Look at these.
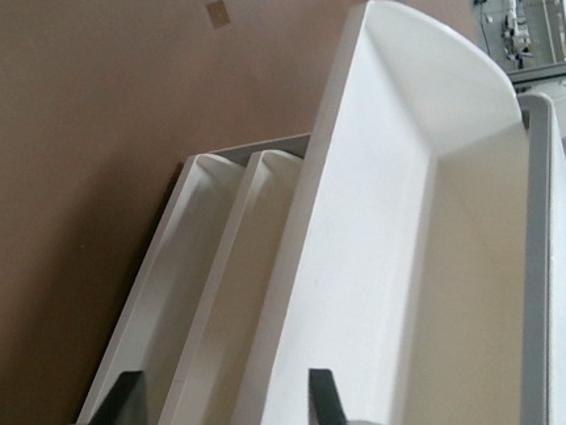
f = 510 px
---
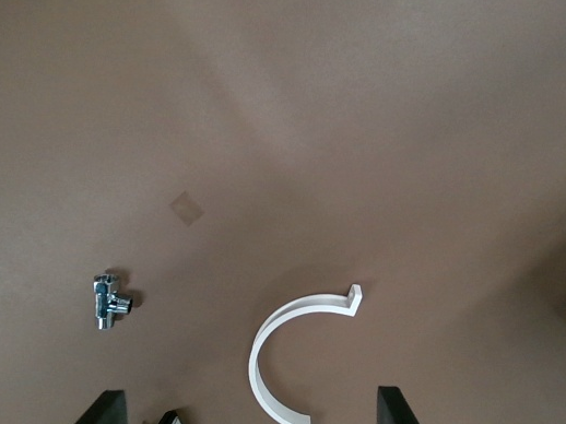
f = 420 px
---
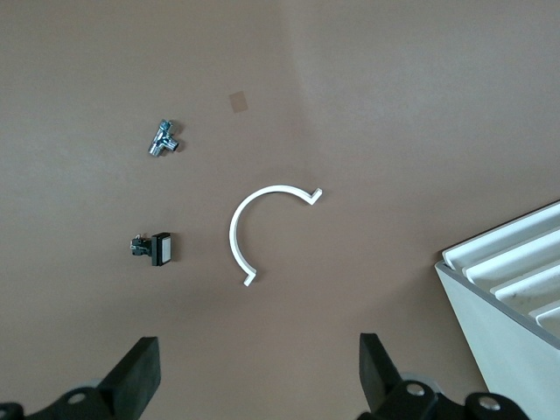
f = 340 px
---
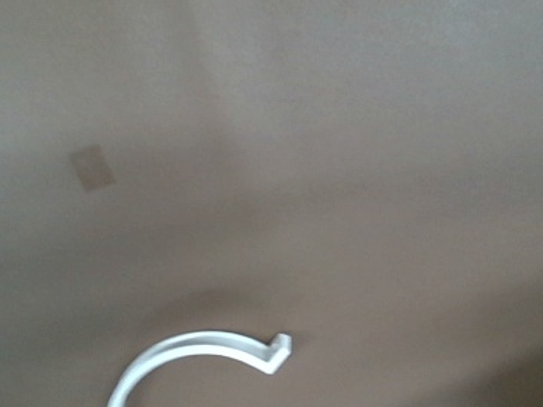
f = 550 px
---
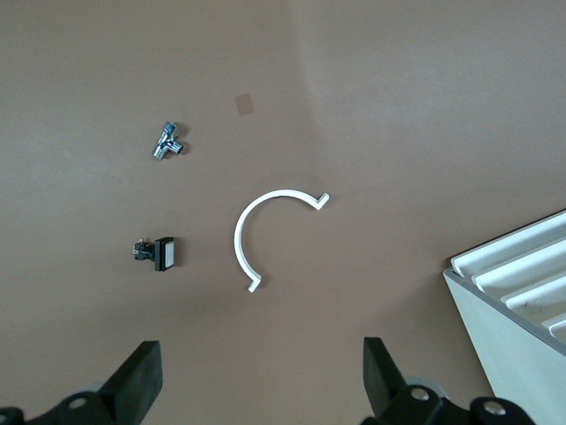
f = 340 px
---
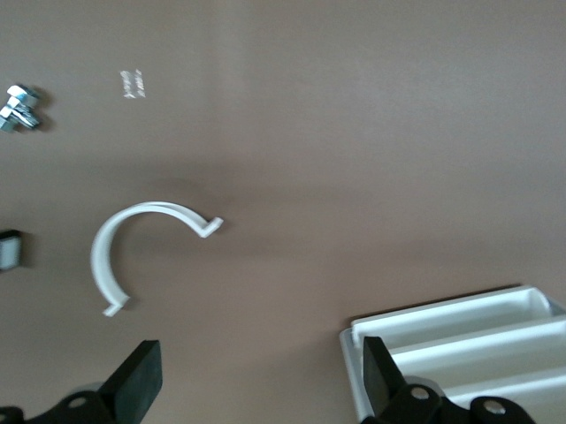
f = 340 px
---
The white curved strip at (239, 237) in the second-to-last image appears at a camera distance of 545 millimeters.
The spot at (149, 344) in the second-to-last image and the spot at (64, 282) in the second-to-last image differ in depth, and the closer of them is the spot at (149, 344) in the second-to-last image.
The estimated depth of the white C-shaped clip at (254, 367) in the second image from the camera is 447 millimeters.
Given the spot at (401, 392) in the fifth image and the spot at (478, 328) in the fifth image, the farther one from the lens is the spot at (478, 328) in the fifth image.
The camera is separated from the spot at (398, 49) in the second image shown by 391 millimeters.
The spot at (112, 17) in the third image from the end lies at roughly 372 millimeters from the camera.
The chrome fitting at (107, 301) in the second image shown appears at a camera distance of 434 millimeters.
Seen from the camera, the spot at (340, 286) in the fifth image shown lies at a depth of 571 millimeters.
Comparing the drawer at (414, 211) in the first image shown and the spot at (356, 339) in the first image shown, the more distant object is the drawer at (414, 211) in the first image shown.
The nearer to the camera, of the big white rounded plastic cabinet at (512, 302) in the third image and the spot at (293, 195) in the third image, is the big white rounded plastic cabinet at (512, 302) in the third image.
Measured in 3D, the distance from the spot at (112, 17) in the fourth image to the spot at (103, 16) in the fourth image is 6 millimeters.
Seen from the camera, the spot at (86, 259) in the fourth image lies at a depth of 405 millimeters.
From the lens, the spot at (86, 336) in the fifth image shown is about 586 millimeters away.
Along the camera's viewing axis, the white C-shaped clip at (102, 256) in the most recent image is 439 millimeters out.
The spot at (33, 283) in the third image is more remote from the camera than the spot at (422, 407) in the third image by 484 millimeters.
